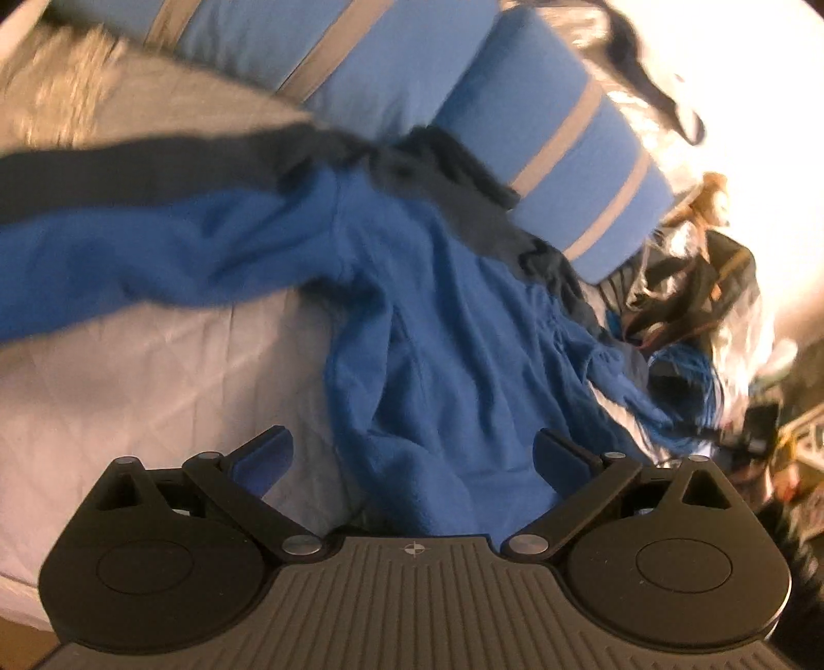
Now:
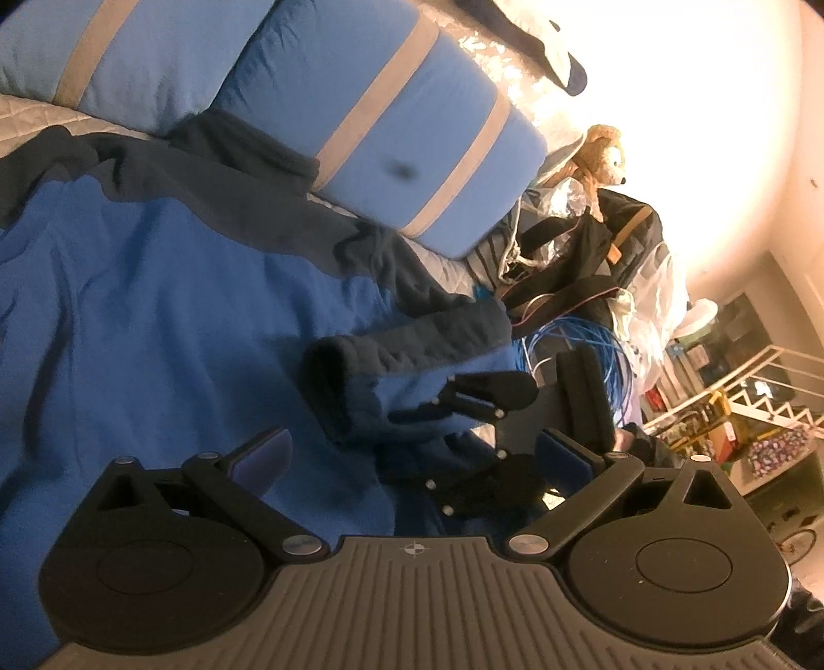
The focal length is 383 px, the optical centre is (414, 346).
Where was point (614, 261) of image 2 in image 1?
[715, 297]
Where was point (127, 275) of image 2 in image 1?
[405, 265]
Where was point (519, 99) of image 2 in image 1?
[654, 149]
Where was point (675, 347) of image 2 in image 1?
[755, 384]
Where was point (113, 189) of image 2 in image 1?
[375, 184]
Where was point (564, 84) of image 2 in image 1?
[688, 136]
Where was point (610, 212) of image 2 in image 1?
[714, 250]
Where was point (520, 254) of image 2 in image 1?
[646, 286]
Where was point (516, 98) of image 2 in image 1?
[651, 147]
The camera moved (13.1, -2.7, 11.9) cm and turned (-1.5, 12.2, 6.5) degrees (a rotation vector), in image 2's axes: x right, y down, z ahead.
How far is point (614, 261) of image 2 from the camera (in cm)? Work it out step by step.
Match in image 1: (715, 297)
Lens distortion: too large to triangulate
Depth by eye ~ 103.6 cm
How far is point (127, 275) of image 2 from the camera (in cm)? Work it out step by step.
Match in image 1: (405, 265)
Lens distortion: too large to triangulate
Depth by eye ~ 23.7 cm
